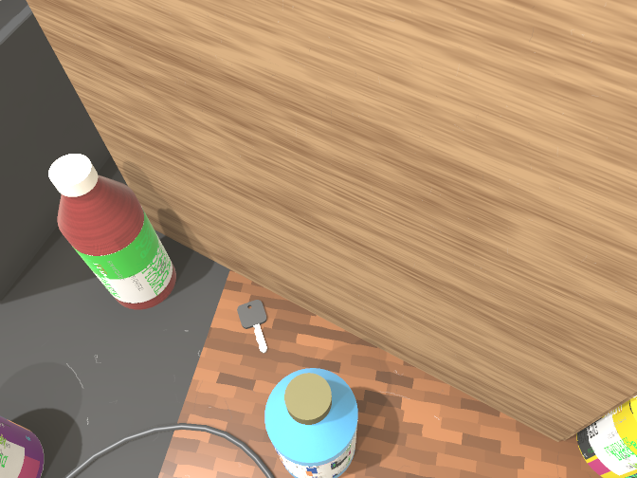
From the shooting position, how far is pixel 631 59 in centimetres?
18.5

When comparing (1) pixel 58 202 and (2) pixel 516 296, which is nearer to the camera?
(2) pixel 516 296

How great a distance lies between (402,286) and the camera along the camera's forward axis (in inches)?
15.96

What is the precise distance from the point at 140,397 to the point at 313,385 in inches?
8.64

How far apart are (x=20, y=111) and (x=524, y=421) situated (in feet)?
1.626

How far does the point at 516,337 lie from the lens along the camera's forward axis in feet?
1.228

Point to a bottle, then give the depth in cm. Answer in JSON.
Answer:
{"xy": [313, 423], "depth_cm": 36.4}

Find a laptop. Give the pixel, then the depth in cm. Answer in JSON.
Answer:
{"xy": [0, 159], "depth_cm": 48.1}

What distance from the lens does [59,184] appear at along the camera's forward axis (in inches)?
16.38

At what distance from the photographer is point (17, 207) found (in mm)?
531

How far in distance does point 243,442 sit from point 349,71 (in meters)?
0.344

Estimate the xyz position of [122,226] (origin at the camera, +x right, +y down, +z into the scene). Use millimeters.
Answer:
(-153, -10, 456)

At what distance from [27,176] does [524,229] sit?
44.2 centimetres

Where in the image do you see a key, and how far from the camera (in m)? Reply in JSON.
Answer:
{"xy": [254, 320], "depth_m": 0.544}

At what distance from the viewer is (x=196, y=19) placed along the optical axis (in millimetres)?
295

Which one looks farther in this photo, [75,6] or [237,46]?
[75,6]

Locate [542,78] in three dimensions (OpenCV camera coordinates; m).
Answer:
(0.085, -0.061, 0.210)

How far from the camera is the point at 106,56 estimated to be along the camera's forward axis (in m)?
0.374

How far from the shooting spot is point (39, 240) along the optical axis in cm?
59.0
